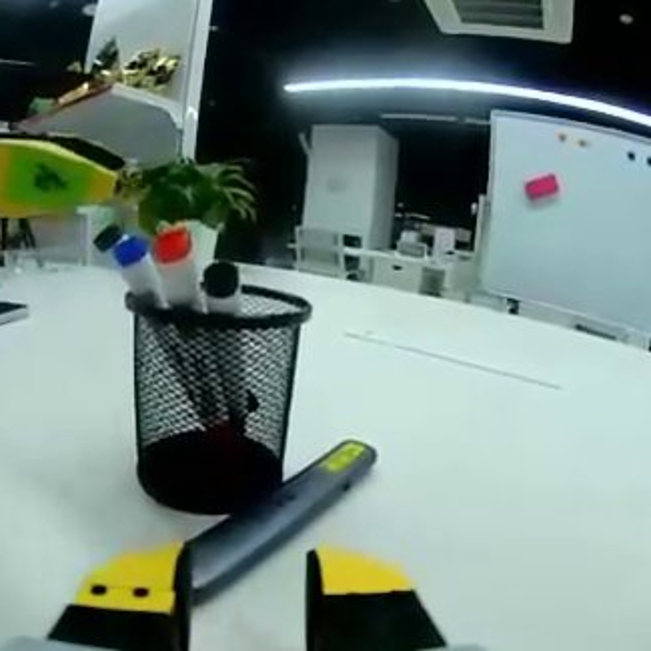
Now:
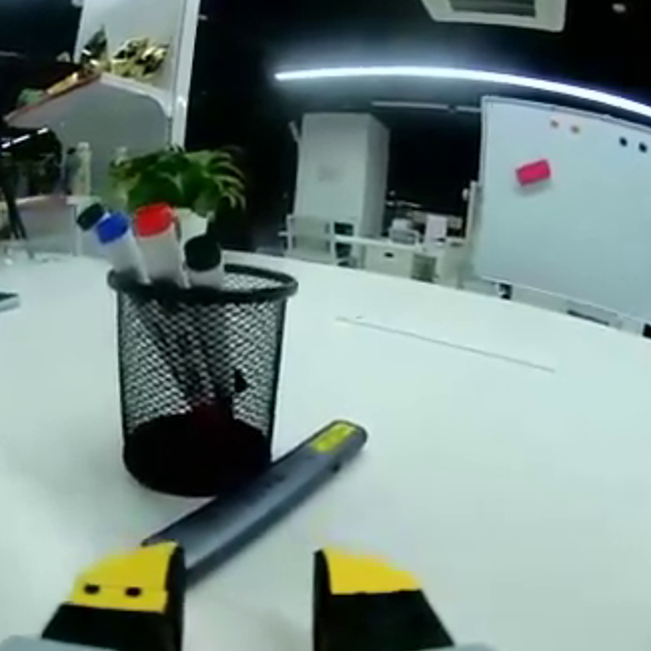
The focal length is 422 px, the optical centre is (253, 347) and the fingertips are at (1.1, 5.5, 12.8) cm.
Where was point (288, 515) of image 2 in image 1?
[298, 534]
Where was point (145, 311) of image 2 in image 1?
[162, 334]
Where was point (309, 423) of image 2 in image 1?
[320, 443]
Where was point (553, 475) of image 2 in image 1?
[558, 494]
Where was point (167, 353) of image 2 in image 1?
[184, 376]
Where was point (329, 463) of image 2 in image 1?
[340, 482]
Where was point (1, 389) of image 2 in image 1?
[12, 401]
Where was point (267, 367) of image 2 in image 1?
[280, 390]
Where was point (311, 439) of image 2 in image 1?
[322, 459]
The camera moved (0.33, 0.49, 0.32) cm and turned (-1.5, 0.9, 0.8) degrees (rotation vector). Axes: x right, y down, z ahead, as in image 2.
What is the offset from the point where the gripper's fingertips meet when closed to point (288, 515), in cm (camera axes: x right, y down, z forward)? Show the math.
Same point in image 1: (298, 534)
Lens distortion: too large to triangulate
Depth by eye: about 18.0 cm
Right of the camera: about 1.6 cm
Down from the camera: about 7.6 cm
From the fingertips = (right, down, depth) - fingertips = (1.6, 7.6, 18.0) - (1.1, 5.5, 12.8) = (0.5, 2.1, 5.2) cm
Would closing now pinch that exact spot? no
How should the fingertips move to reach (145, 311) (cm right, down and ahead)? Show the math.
Same point in image 1: (162, 334)
Lens distortion: too large to triangulate
Depth by eye: about 16.4 cm
Right of the camera = (x - centre x) * depth / focal length = (145 - 253) * 16.4 / 422 = -4.2 cm
Down from the camera = (y - centre y) * depth / focal length = (311 - 347) * 16.4 / 422 = -1.4 cm
From the fingertips = (right, down, depth) - fingertips = (-4.2, -1.4, 16.4) - (1.1, 5.5, 12.8) = (-5.3, -6.9, 3.6) cm
Would closing now pinch that exact spot? no
